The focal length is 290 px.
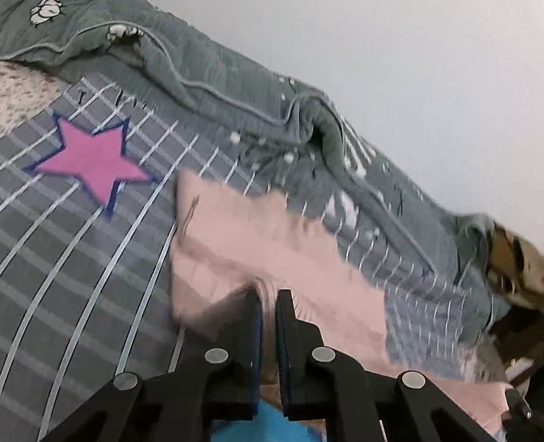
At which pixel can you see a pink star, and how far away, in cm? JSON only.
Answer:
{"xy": [93, 162], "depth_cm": 30.9}

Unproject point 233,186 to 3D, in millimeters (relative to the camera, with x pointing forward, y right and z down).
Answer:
(488, -65, -59)

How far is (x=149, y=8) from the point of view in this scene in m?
0.481

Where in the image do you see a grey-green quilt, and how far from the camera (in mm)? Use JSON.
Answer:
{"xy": [195, 83], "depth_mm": 466}

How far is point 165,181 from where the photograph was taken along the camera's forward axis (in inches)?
15.17

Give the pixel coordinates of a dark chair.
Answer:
[528, 335]

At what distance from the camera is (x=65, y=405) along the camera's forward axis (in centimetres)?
13.7

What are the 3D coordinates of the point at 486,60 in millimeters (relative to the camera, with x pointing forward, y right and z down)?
(724, 780, -583)

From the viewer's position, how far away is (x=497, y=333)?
0.814m

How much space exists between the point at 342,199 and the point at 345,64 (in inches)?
19.54

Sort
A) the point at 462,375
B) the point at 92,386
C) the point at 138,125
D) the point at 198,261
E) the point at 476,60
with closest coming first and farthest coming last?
the point at 92,386
the point at 198,261
the point at 138,125
the point at 462,375
the point at 476,60

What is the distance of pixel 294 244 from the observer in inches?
18.96

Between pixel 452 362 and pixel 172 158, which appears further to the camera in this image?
pixel 452 362

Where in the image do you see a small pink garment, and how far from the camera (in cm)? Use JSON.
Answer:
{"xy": [252, 235], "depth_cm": 40.2}

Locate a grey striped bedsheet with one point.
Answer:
(10, 254)

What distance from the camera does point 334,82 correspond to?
837 millimetres

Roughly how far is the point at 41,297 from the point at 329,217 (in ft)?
1.704

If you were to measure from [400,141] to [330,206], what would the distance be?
1.666 feet

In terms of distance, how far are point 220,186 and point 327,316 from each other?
25.0 centimetres

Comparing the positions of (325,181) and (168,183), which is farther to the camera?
(325,181)

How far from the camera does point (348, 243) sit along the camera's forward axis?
599 mm

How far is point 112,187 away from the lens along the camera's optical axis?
30.7cm
